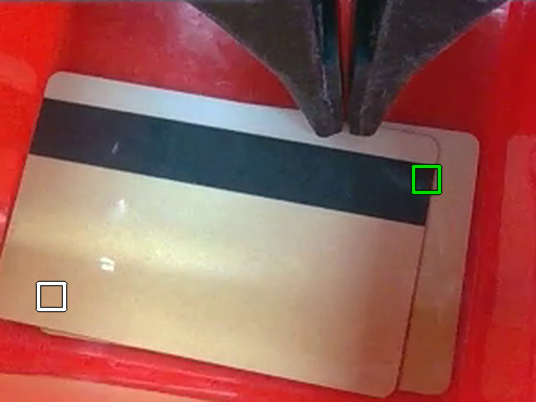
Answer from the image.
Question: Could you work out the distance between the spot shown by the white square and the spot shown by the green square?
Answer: Straight line: 8.1 cm.

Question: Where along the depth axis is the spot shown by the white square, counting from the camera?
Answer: Approximately 15.3 cm.

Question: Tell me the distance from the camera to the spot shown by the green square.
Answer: About 14.7 cm from the camera.

